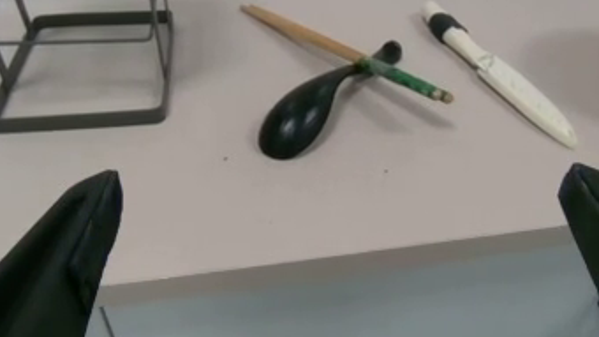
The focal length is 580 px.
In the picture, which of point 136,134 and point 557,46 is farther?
point 557,46

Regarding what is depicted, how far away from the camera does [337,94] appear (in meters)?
0.427

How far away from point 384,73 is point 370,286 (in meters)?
0.153

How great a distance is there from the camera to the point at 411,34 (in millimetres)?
510

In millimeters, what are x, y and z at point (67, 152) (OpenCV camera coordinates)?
(-148, -10, 371)

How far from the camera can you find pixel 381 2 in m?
0.564

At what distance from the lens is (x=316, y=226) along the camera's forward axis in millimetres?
319

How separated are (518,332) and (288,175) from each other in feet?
0.716

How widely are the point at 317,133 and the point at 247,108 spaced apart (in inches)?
2.61

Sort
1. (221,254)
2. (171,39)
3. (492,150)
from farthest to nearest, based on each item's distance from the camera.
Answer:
(171,39)
(492,150)
(221,254)

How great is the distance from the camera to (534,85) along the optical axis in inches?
17.48

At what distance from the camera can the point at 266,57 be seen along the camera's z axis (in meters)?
0.474

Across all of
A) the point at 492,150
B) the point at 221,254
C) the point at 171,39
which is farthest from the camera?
the point at 171,39

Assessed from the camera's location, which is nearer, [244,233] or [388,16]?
[244,233]

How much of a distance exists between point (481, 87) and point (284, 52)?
15.8 cm

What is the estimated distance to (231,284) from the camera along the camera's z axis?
295 millimetres

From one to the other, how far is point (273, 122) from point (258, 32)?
168mm

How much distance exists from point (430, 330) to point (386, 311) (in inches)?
1.90

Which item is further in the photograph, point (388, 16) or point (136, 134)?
point (388, 16)

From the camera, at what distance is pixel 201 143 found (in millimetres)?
378

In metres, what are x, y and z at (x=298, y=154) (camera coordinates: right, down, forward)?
(-0.001, -0.009, 0.369)

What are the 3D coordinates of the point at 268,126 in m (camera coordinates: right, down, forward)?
(-0.019, -0.026, 0.367)

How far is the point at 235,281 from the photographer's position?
295mm
